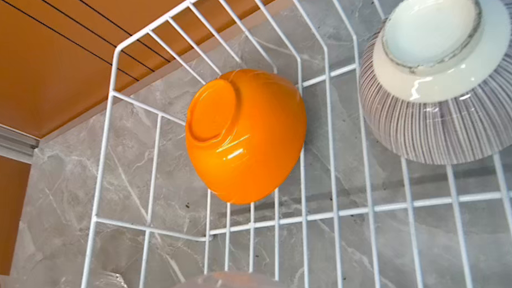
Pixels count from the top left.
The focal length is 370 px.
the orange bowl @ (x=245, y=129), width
9.7 cm.
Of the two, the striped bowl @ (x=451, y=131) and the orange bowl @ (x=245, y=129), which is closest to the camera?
The striped bowl.
